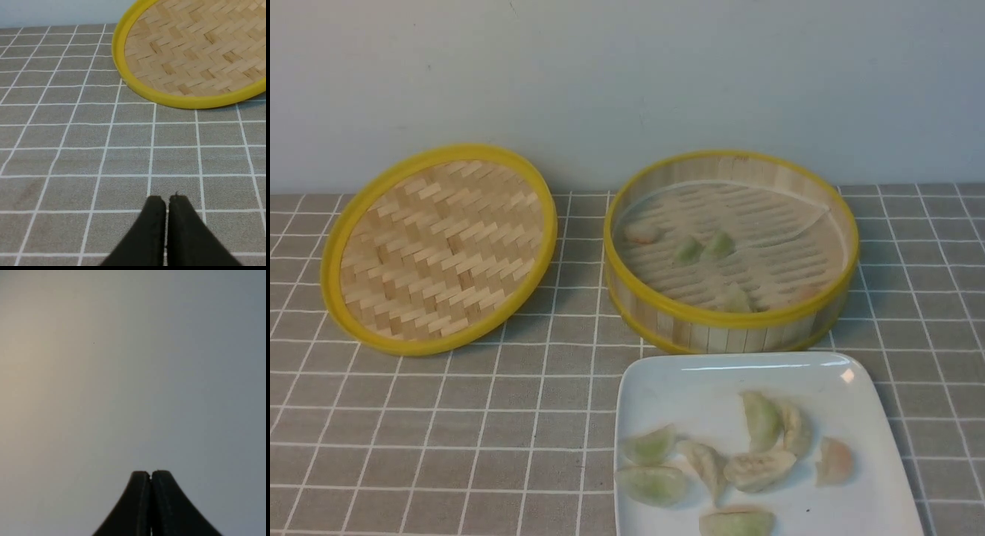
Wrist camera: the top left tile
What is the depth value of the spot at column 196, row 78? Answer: 40.3 cm
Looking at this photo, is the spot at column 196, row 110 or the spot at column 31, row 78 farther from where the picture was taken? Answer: the spot at column 31, row 78
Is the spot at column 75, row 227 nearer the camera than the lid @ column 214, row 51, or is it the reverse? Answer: the spot at column 75, row 227
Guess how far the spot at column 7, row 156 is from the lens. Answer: 34.7 cm
